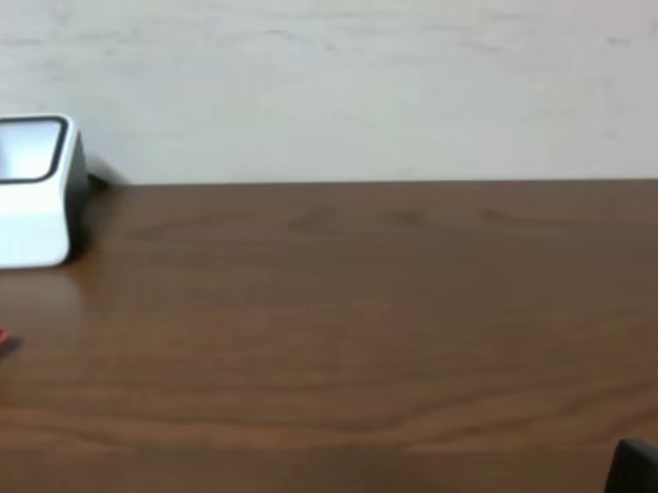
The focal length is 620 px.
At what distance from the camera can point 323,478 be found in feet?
0.966

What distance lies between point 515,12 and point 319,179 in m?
0.223

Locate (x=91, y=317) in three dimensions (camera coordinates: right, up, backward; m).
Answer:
(-0.162, -0.048, -0.410)

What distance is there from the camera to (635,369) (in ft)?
1.220

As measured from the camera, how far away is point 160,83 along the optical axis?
22.13 inches

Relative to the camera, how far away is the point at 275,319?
41.1cm

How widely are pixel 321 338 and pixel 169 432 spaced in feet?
0.378

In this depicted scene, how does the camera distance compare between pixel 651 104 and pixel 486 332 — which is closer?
pixel 486 332

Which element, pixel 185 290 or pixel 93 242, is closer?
pixel 185 290

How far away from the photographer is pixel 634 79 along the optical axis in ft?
1.909

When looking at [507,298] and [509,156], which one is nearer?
[507,298]

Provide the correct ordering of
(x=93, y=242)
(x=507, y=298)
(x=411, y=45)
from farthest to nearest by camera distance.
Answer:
(x=411, y=45) > (x=93, y=242) > (x=507, y=298)

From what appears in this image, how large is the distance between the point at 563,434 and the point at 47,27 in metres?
0.512

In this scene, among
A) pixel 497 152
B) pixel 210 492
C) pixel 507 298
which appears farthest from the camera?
pixel 497 152

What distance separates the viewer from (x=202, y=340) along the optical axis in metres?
0.389

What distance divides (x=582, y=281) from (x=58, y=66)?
47.3cm

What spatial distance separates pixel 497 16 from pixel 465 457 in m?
0.393

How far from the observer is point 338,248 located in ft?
1.636

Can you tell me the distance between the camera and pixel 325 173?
61.0 cm

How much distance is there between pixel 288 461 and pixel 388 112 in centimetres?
37.0

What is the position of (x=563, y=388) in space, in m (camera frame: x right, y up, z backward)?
(0.131, -0.080, -0.356)

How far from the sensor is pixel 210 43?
21.59 inches

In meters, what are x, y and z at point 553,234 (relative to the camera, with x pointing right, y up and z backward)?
(0.181, 0.009, -0.522)
